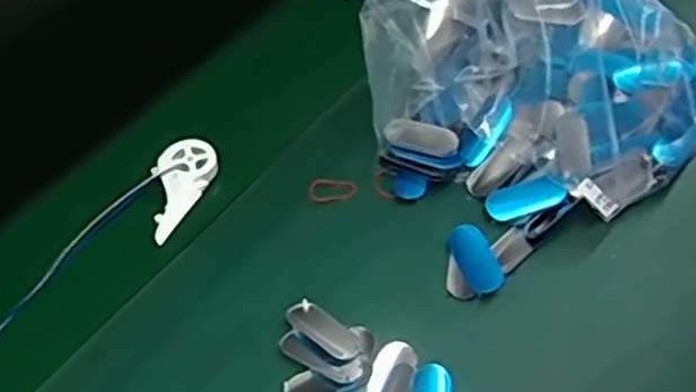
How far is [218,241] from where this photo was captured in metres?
0.545

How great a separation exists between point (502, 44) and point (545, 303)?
188 millimetres

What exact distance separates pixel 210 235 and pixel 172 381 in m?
0.123

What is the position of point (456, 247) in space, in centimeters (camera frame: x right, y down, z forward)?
(7.8, 3.8, 54.0)

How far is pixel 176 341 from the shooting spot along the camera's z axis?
481 mm

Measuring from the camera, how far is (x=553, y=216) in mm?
554

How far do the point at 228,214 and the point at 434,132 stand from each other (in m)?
0.170

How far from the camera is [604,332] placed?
52.4 centimetres

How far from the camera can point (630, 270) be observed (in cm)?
53.8

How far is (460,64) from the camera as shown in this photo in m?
0.583

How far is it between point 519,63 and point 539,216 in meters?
0.111

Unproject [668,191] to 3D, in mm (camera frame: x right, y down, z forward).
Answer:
(244, -2, 576)

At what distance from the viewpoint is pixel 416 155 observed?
581mm

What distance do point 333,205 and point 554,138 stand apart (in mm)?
173

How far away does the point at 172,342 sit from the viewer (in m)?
0.480

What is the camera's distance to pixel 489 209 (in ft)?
1.871

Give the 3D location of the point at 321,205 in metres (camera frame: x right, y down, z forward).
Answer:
(-0.020, 0.008, 0.572)

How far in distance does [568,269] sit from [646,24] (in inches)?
7.41
